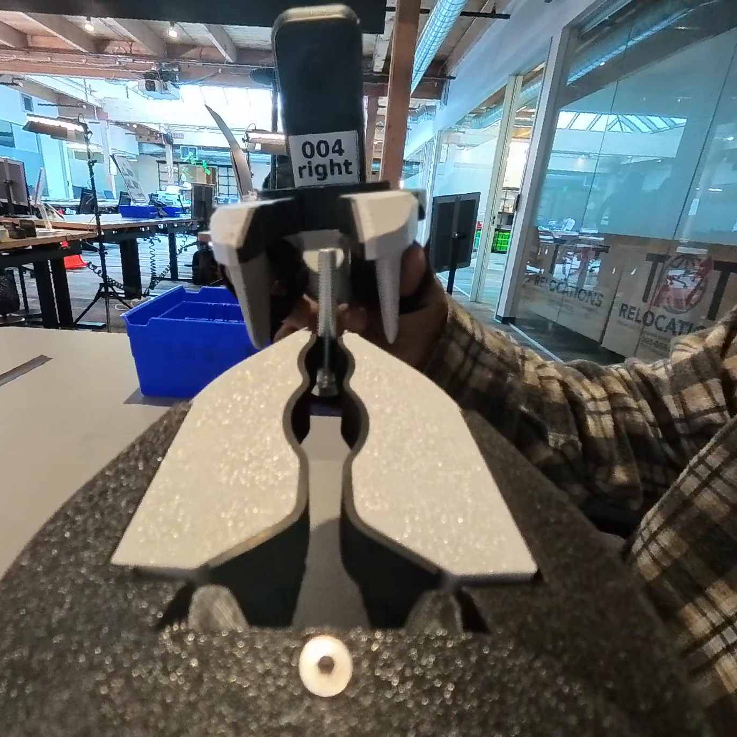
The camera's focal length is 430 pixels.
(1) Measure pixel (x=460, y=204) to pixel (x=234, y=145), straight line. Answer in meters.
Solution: 1.16
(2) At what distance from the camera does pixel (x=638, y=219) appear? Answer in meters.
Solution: 3.18
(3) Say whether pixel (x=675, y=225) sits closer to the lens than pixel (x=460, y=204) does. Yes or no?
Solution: No
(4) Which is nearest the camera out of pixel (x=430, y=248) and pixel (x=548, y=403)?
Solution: pixel (x=548, y=403)
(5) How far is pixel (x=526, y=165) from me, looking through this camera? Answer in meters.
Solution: 4.03
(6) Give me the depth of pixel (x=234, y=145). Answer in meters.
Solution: 2.09
